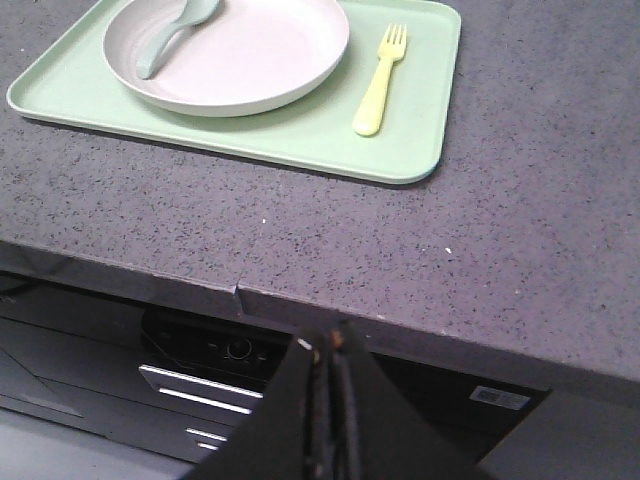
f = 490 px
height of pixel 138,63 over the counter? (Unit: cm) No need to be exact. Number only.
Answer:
2
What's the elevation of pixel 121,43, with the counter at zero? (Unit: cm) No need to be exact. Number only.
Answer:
2
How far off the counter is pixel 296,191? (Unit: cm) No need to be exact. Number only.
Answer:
0
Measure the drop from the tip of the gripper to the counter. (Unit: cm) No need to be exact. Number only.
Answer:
17
